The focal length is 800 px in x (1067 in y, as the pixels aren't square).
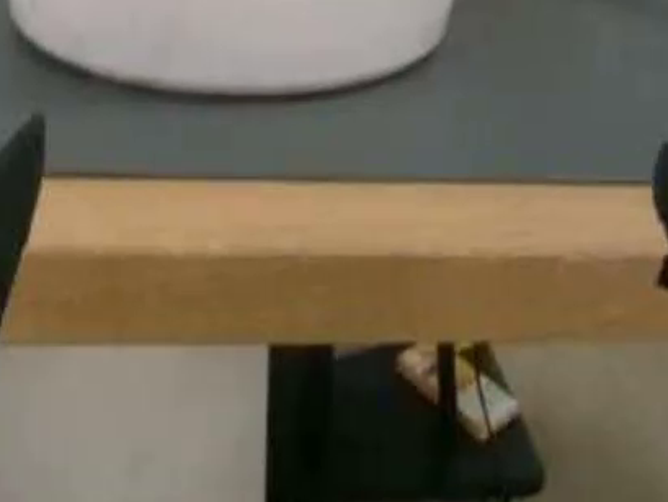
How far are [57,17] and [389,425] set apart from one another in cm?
110.3

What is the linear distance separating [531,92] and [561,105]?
15mm

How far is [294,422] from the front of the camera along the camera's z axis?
1254 mm

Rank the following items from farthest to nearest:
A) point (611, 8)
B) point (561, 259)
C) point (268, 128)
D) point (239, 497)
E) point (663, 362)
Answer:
point (663, 362)
point (239, 497)
point (611, 8)
point (268, 128)
point (561, 259)

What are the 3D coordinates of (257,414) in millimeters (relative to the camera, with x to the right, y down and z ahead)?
(-103, 163, 1077)

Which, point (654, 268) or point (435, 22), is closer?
point (654, 268)

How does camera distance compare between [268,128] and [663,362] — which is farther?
[663,362]

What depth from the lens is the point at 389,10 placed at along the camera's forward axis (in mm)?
310

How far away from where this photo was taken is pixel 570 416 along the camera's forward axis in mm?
1517

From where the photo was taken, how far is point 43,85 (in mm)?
299

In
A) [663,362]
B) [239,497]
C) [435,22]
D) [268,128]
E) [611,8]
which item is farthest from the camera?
[663,362]

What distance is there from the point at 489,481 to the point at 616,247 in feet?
3.503

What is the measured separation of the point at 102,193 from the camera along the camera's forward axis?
25.3 centimetres

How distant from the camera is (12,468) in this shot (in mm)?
1063

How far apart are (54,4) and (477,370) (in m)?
1.208

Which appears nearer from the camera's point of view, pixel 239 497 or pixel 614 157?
pixel 614 157

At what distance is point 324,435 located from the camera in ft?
4.236

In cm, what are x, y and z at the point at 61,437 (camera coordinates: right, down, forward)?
(-36.4, 18.6, 105.3)

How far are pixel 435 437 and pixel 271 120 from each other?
108.3 cm

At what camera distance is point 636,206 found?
0.270 m

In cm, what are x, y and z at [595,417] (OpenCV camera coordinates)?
(48.3, 22.8, 151.7)

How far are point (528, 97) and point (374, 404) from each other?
3.518 ft

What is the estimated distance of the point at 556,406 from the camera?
152.9cm
